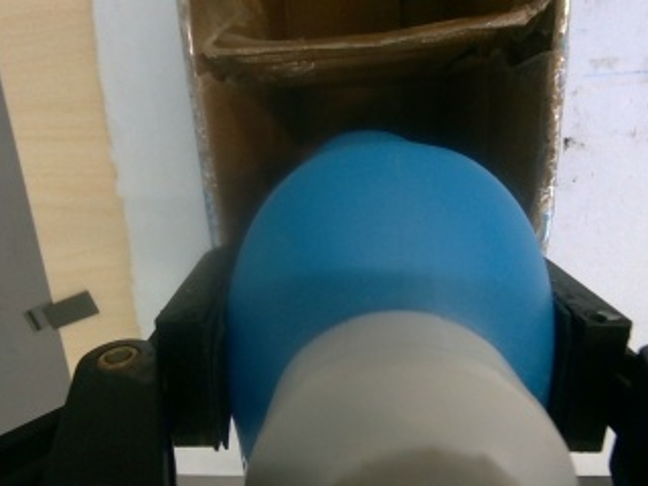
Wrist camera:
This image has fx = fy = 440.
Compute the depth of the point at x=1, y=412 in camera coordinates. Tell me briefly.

Seen from the camera, the point at x=1, y=412 lies at a depth of 45.9 in.

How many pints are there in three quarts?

There are six pints in three quarts.

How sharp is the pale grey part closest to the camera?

It looks soft and slightly blurry rather than crisp.

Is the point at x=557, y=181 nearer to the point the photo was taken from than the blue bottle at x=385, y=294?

No.

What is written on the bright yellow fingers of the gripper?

The gripper's fingers are black, not yellow, and no writing can be seen on them.

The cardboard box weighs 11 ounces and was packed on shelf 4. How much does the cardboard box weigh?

The cardboard box weighs 11 ounces.

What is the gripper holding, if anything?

It is holding a rounded blue object with a pale grey end, which looks like a bottle.

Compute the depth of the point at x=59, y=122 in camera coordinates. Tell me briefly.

The camera is separated from the point at x=59, y=122 by 12.5 in.

